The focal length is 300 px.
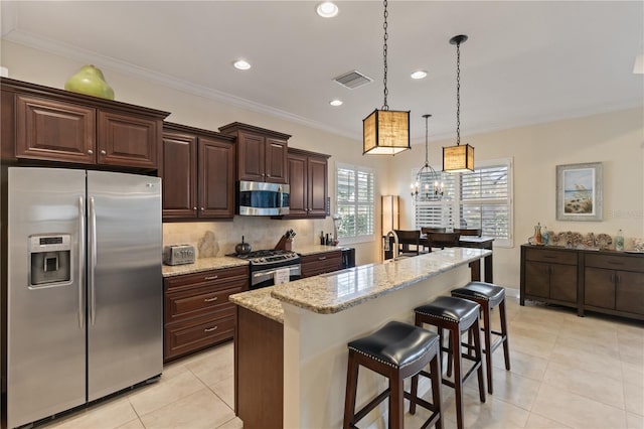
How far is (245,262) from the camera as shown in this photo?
3424mm

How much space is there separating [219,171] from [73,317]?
1.99 metres

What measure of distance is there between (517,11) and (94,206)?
3.57m

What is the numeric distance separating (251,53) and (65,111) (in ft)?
5.34

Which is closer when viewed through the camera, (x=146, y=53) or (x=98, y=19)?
(x=98, y=19)

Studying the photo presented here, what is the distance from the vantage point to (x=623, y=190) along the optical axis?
168 inches

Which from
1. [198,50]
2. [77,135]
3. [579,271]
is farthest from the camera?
[579,271]

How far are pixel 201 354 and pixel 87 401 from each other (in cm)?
101

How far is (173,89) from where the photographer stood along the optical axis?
3547mm

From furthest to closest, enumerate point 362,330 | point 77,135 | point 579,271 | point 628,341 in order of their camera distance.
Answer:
point 579,271 → point 628,341 → point 77,135 → point 362,330

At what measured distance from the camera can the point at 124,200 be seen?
2.40 metres

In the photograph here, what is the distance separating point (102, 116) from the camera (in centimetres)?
245

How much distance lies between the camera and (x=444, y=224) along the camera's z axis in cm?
601

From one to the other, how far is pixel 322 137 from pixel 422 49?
9.03 ft

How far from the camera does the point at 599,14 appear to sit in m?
2.35

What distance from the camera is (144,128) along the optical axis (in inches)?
105

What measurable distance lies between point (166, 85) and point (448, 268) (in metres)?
3.57

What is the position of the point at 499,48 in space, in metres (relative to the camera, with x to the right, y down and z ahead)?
(1.69, -1.58, 2.85)

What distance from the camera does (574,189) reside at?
462 cm

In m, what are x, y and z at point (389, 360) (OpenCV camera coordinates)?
(0.34, 0.72, 1.48)

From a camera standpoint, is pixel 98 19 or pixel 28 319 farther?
pixel 98 19

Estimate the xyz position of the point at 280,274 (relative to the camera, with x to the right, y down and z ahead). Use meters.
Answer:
(-0.52, 0.74, 3.69)

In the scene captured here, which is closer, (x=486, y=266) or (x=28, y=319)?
(x=28, y=319)
